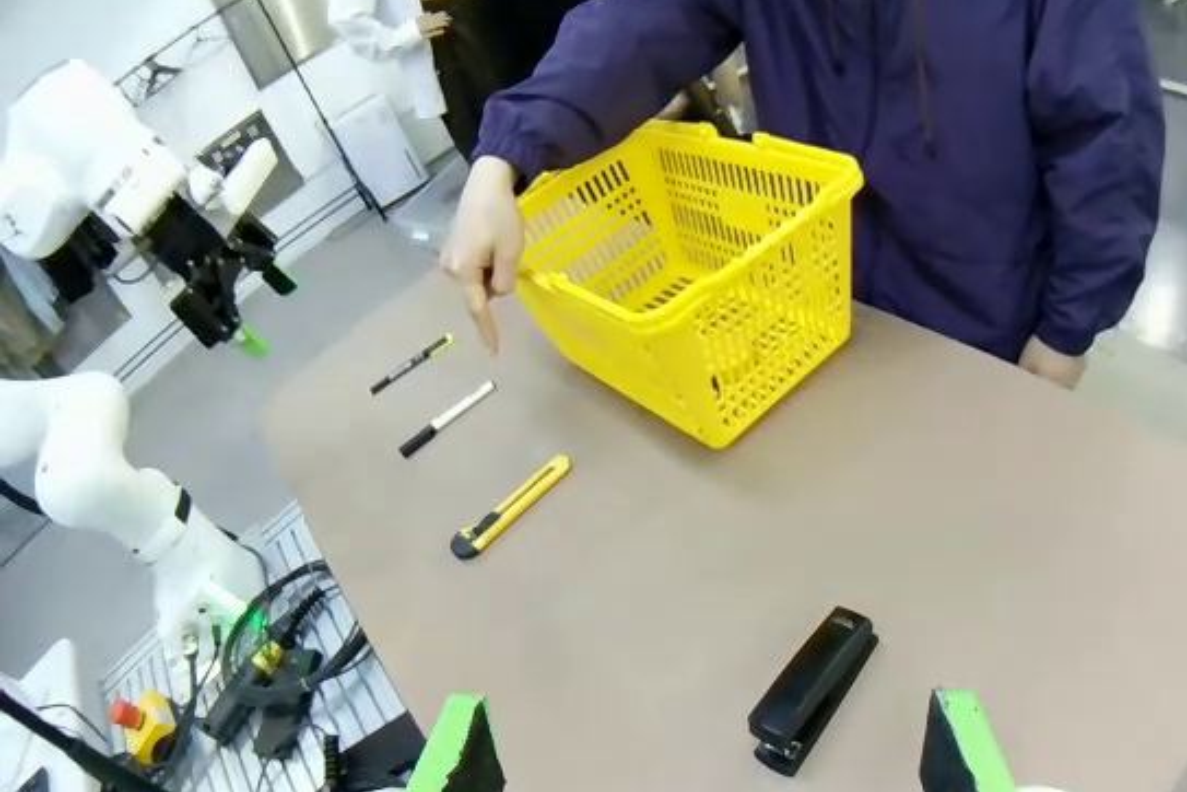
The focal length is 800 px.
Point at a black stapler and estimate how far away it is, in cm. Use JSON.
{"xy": [794, 712], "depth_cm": 49.2}
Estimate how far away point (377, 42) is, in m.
1.899
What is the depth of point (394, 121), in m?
3.748
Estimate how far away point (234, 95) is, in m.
3.305
